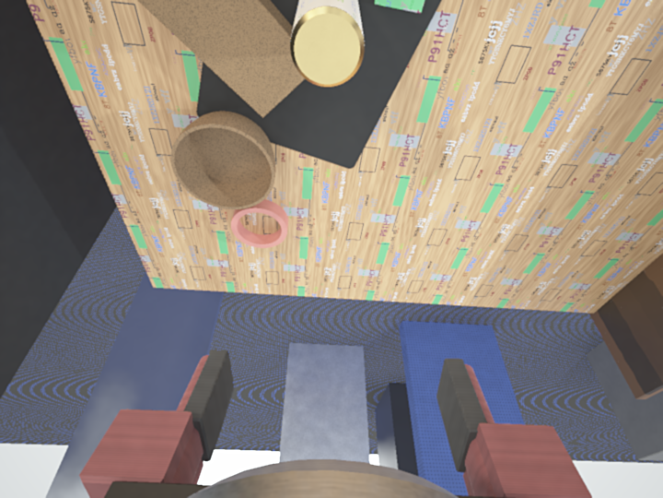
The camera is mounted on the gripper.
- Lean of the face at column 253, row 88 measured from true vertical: 90 degrees
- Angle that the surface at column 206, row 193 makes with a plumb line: 6 degrees
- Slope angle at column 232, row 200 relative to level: 85 degrees
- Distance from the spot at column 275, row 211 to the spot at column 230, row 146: 128 millimetres
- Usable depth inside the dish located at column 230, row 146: 46 millimetres
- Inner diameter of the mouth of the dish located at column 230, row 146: 130 millimetres
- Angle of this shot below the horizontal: 42 degrees
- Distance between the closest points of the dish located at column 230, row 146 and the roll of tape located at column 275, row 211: 28 millimetres
